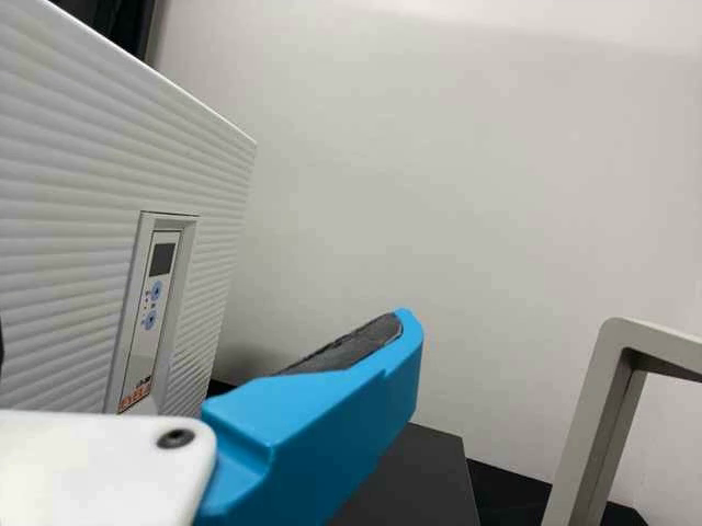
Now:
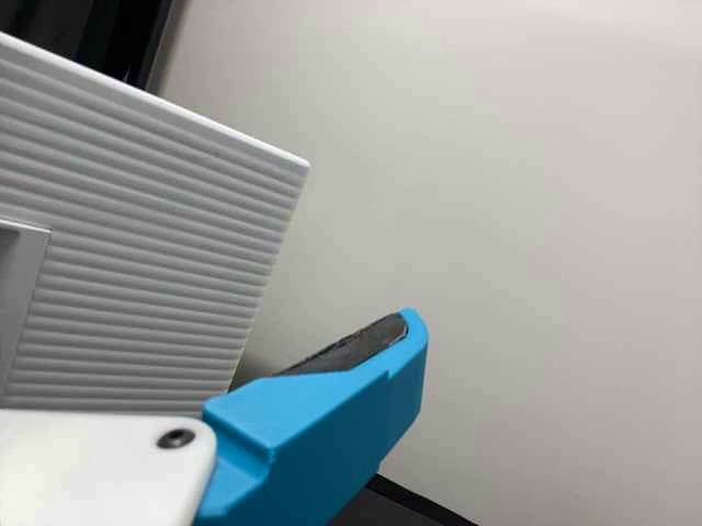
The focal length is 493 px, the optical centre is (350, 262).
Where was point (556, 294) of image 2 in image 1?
[498, 246]
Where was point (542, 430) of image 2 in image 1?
[507, 365]
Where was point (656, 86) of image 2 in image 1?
[549, 60]
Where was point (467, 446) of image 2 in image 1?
[447, 390]
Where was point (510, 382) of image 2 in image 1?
[473, 328]
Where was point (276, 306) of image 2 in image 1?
[266, 296]
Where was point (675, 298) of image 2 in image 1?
[597, 233]
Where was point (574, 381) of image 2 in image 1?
[526, 318]
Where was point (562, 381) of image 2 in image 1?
[516, 320]
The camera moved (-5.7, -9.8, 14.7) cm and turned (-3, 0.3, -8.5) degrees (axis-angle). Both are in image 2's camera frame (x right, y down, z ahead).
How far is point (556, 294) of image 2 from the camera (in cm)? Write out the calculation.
Same point in image 1: (498, 246)
Lens distortion: small
With the camera's turn undone = (498, 246) rotated by (3, -0.3, 8.5) degrees = (498, 242)
Shift in x = 498 - 556 = -58 px
Pixels from centre = 498 - 350 = 148 px
Depth = (focal length * move right - pixels from centre * move ahead) / shift = (493 * (-5.7) - 148 * 14.7) / (-58) = (-2810.1 - 2175.6) / (-58) = -4985.7 / (-58) = 86.0 cm
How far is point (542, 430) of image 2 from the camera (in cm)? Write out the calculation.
Same point in image 1: (507, 365)
Lens distortion: small
With the camera's turn undone = (507, 365) rotated by (3, -0.3, 8.5) degrees = (488, 360)
Shift in y = 360 - 430 = -70 px
Pixels from centre = 360 - 262 = 98 px
Depth = (focal length * move down - pixels from centre * move ahead) / shift = (493 * (-9.8) - 98 * 14.7) / (-70) = (-4831.4 - 1440.6) / (-70) = -6272 / (-70) = 89.6 cm
